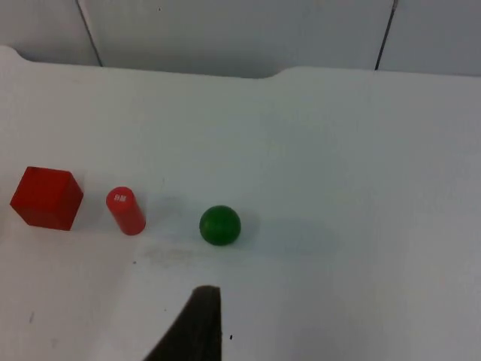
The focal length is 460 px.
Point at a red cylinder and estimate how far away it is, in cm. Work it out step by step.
Location: (124, 208)
Edge pixels: (114, 217), (138, 205)
Size in the image = √((138 - 114)² + (217 - 205)²) = 27 px
Actual size ≈ 2.6 cm
Distance = focal length · actual size / size in the image = 460 · 2.6 / 27 = 44.3 cm
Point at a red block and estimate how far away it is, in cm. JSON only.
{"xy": [47, 197], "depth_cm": 48.1}
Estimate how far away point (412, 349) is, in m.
0.442
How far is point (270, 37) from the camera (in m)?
0.611
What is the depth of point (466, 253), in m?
0.492
